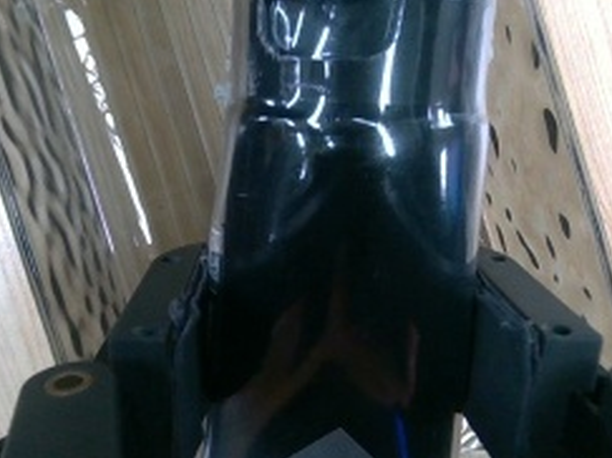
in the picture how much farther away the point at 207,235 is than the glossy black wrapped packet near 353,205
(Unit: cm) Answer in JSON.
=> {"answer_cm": 15}
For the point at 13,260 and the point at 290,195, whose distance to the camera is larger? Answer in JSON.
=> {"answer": "point at 13,260"}
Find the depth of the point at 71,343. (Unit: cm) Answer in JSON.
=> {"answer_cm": 15}
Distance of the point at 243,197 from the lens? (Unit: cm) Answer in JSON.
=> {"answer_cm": 8}
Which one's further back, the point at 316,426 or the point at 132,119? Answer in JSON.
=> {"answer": "point at 132,119"}
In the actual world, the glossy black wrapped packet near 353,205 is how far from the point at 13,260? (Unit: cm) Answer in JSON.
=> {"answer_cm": 19}
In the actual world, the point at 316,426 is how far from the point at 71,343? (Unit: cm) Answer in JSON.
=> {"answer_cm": 10}
